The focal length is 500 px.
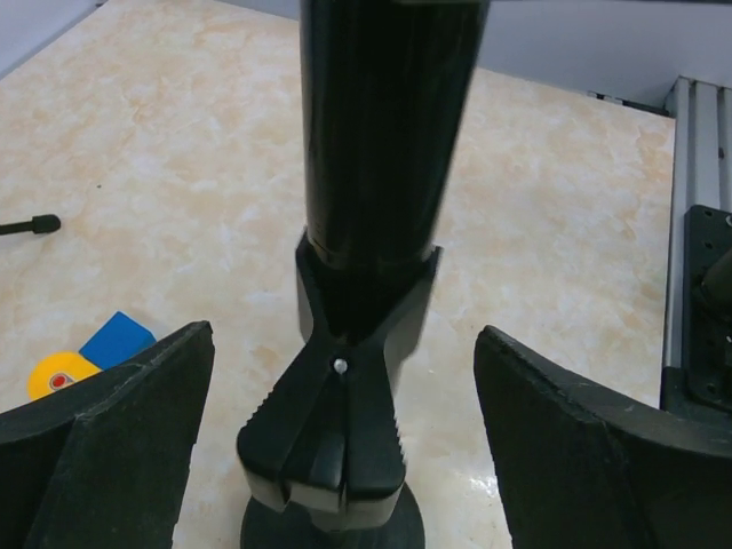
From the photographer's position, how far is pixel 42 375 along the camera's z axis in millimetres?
308

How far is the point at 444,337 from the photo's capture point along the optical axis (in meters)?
0.384

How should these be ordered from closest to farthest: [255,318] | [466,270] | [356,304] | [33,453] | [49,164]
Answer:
[33,453]
[356,304]
[255,318]
[466,270]
[49,164]

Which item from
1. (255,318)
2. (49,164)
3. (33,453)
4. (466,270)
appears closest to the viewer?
(33,453)

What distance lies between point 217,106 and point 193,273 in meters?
0.216

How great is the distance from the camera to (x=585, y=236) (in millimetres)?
451

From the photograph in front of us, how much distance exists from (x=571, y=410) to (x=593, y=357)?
1.079 feet

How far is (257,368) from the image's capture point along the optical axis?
0.358 meters

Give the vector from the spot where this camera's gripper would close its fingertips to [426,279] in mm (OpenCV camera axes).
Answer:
(25, -18, -9)

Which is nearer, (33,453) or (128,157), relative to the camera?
(33,453)

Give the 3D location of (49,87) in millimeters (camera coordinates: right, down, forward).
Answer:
(-349, -206, 521)

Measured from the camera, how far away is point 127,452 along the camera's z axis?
0.091 meters

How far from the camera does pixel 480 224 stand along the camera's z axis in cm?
45.1

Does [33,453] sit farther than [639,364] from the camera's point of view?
No

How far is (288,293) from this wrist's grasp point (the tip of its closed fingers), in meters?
0.252

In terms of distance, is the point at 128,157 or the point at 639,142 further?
the point at 639,142

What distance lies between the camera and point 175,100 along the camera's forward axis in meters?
0.521

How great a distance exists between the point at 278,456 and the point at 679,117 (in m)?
0.617

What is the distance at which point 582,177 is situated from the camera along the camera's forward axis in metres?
0.494

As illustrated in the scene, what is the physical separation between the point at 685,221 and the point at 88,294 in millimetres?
523

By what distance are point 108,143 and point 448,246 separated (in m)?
0.349

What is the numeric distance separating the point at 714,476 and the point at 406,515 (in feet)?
0.904

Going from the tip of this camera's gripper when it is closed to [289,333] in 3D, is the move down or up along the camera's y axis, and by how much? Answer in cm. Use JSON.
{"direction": "down", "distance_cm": 2.6}

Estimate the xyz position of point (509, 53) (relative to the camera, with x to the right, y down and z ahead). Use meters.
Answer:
(0.180, -0.279, 0.630)

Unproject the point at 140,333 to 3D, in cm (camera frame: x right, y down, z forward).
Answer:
(-15.5, 4.0, 33.0)

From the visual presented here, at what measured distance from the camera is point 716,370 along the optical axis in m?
0.373

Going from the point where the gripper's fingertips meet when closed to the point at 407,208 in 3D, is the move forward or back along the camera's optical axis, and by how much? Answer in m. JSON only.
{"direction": "back", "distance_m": 0.029}
